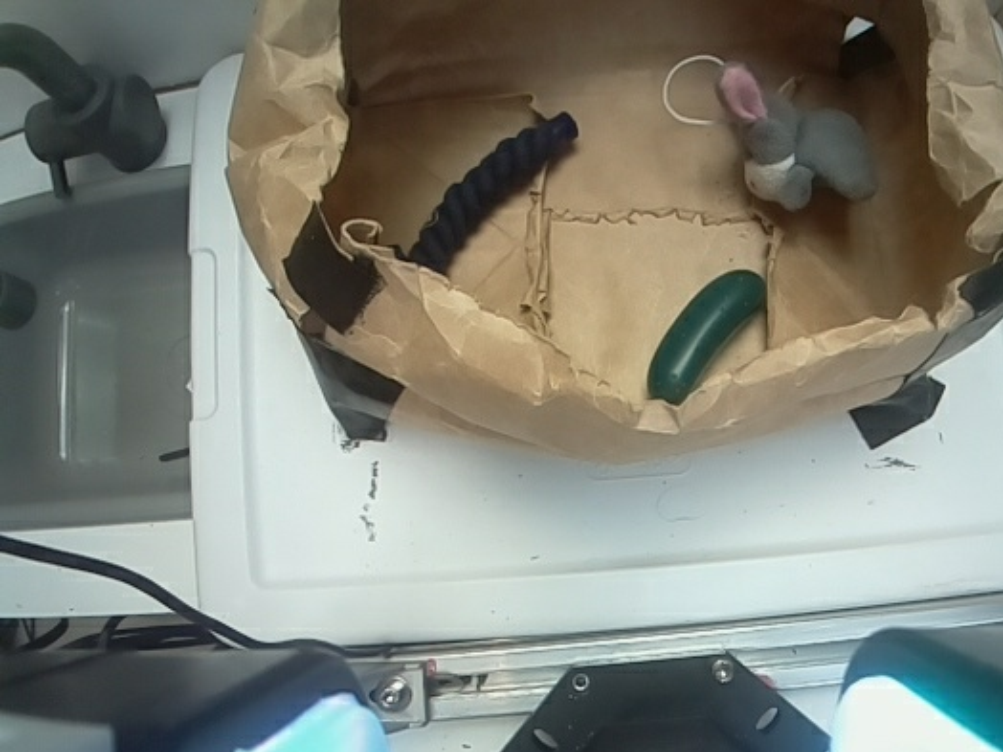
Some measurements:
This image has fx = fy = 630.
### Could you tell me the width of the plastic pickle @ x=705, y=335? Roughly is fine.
approx. 1 inch

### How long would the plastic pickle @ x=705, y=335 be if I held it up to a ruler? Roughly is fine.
approx. 3 inches

